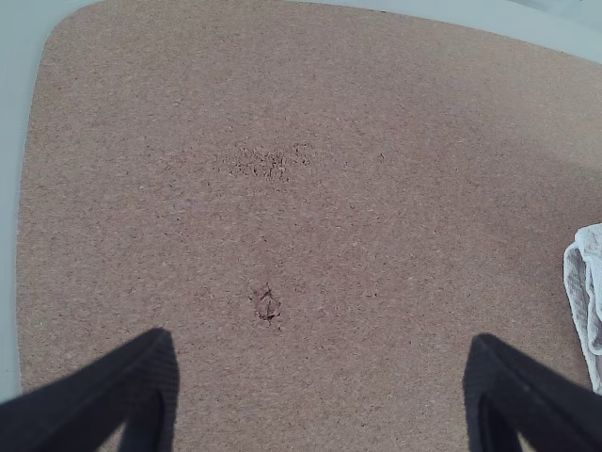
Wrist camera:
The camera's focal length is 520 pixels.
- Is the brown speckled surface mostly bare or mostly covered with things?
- The brown speckled surface is mostly bare.
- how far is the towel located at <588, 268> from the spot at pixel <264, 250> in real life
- 19.2 centimetres
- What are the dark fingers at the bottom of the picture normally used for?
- Gripping and picking things up
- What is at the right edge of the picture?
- It is a piece of white cloth, only partly in view.
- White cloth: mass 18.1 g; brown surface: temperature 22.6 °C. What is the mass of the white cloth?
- The white cloth has a mass of 18.1 g.
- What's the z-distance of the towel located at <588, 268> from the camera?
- 27.8 centimetres
